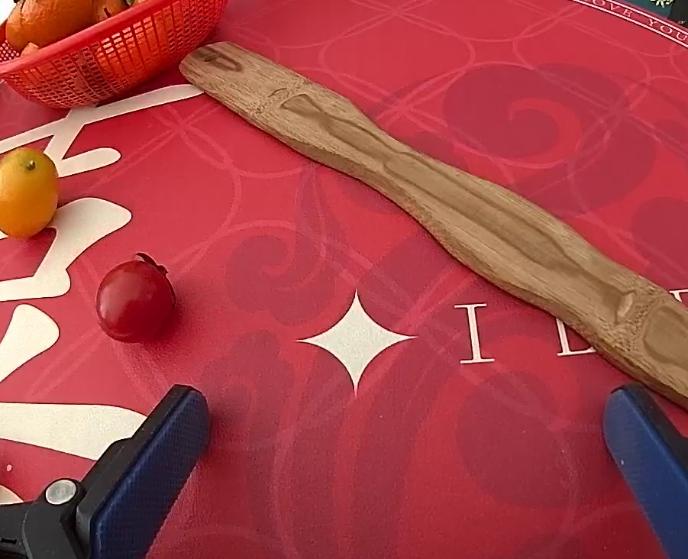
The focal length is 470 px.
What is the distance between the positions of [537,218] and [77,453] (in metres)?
0.154

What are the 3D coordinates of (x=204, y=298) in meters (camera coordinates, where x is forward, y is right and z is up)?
(0.138, -0.043, -0.006)

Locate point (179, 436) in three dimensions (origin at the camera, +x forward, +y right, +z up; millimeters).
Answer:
(98, -38, -36)

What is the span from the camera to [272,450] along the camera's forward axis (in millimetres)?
111

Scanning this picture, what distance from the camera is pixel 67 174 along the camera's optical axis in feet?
0.600

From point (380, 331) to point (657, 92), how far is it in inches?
7.09

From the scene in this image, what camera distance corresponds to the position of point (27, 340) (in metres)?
0.137

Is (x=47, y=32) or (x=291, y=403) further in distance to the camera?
(x=47, y=32)

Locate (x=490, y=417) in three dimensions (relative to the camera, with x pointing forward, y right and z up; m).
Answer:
(0.109, 0.036, -0.035)

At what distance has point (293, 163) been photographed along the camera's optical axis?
0.546 ft

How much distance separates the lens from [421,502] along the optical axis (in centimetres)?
10.0

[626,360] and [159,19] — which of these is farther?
[159,19]

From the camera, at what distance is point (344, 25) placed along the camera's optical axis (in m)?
0.224

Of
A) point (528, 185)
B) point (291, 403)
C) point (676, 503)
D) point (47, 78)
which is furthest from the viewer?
point (47, 78)

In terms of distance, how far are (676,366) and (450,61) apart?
0.533 feet

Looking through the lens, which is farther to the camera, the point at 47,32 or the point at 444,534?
the point at 47,32

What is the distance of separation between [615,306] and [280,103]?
14.1cm

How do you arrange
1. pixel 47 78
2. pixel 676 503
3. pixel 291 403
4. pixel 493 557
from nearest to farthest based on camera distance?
pixel 676 503 → pixel 493 557 → pixel 291 403 → pixel 47 78

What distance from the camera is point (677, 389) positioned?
0.096 m

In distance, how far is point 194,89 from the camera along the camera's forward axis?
20.5cm

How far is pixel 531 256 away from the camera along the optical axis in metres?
0.124

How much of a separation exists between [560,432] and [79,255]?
16.7 cm

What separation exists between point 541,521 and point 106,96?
9.76 inches
